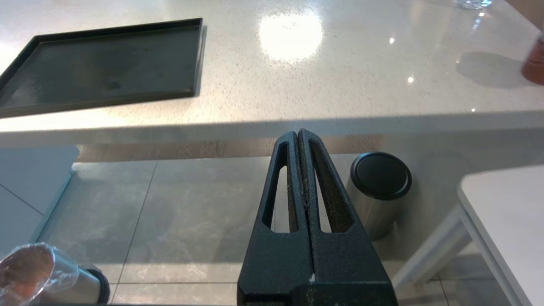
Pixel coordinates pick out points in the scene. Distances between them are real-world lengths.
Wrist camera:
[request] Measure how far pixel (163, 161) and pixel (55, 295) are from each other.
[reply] 72.3 cm
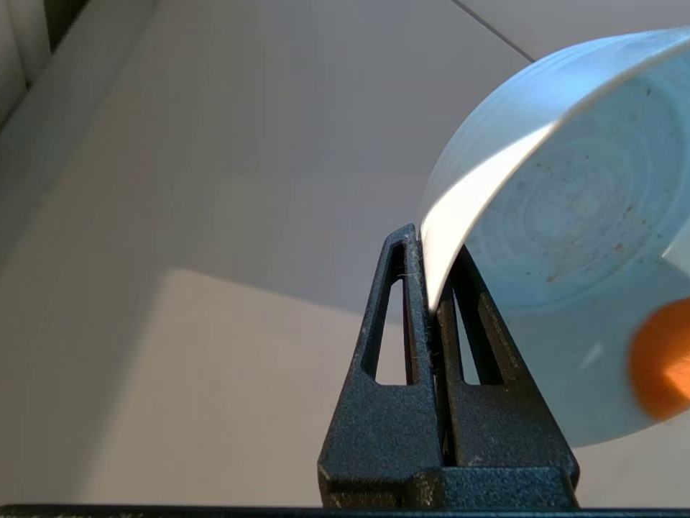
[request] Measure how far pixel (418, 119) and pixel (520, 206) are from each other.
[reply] 13.3 cm
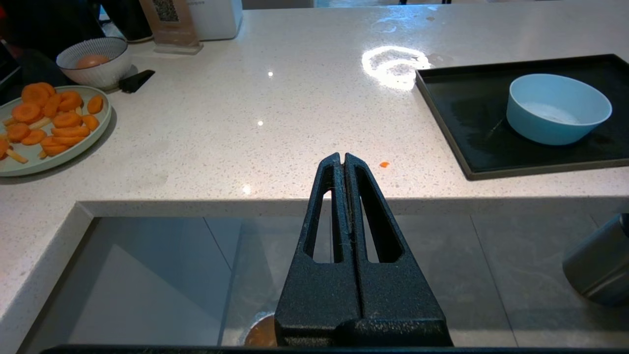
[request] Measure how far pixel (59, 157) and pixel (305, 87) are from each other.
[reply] 38.4 cm
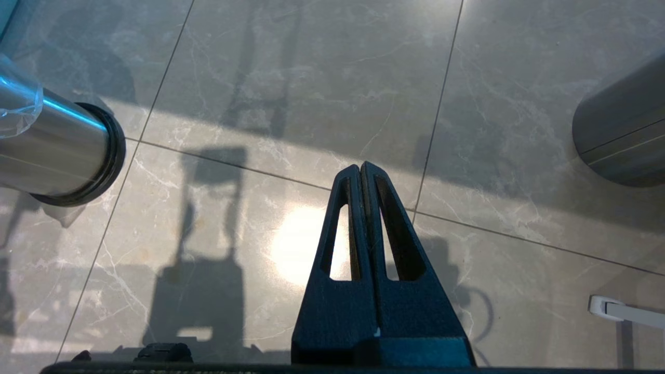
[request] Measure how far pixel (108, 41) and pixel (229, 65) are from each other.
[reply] 29.4 cm
